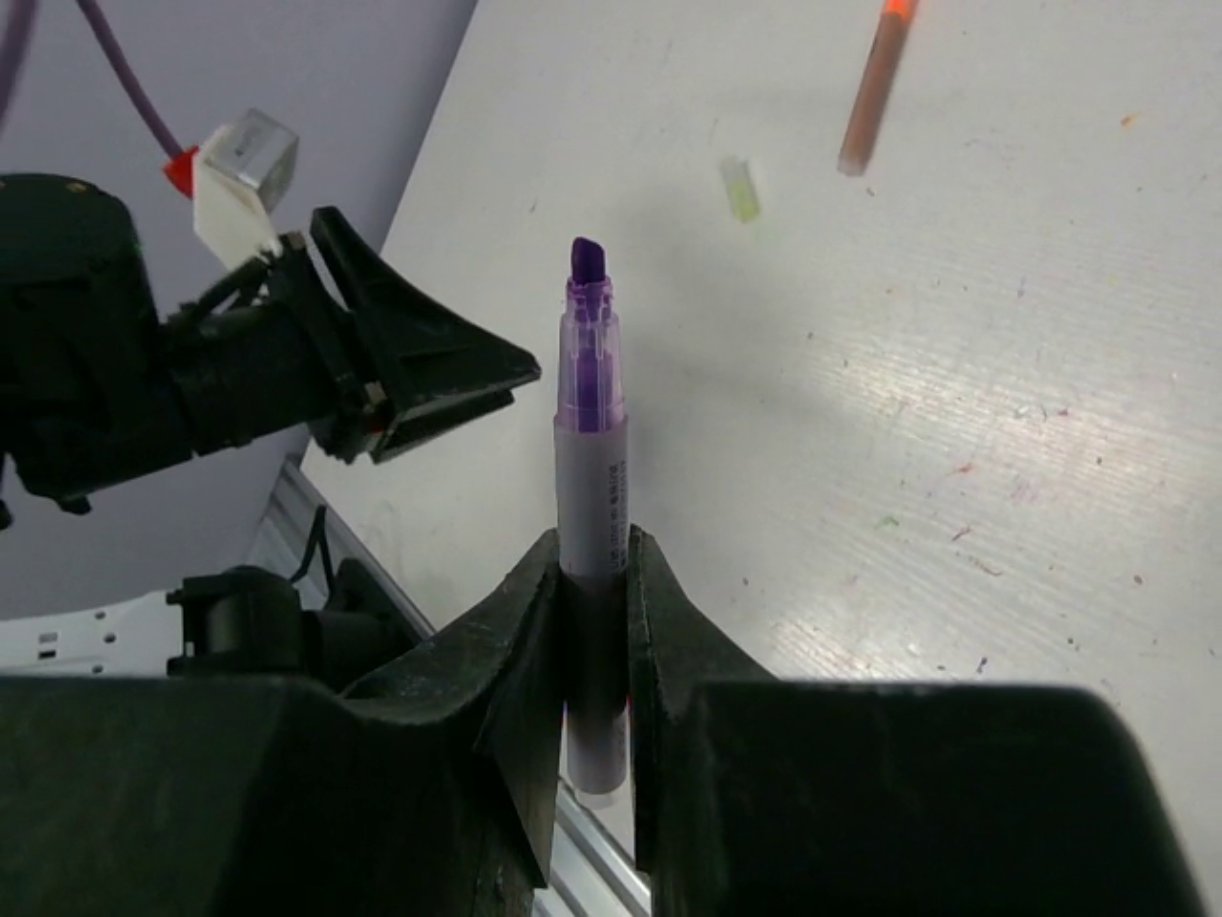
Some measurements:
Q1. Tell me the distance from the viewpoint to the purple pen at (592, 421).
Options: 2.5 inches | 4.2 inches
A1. 4.2 inches

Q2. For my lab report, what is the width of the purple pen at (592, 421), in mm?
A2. 11 millimetres.

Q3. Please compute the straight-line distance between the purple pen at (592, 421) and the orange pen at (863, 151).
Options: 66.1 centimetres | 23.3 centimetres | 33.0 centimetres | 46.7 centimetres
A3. 33.0 centimetres

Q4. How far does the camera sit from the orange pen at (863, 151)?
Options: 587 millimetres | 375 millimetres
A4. 375 millimetres

